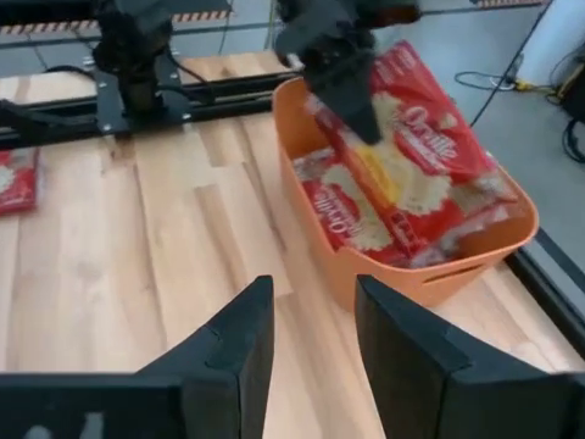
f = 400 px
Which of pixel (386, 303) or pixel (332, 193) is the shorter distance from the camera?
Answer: pixel (386, 303)
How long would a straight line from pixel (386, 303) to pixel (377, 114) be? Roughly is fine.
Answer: 323 mm
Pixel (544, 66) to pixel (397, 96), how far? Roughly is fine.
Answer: 2552 mm
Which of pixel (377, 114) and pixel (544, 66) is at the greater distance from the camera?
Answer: pixel (544, 66)
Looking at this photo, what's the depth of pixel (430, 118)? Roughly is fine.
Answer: 369 mm
